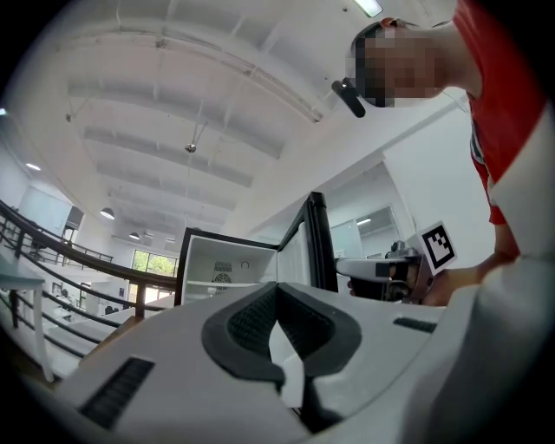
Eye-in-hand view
The surface at (183, 159) is less than 1 m from camera, true? Return a boolean.
false
What's the distance from my viewpoint to the surface at (393, 274)?
0.13 m
Is the surface at (376, 210) more than 2 m from where the picture was taken? Return a boolean.
true
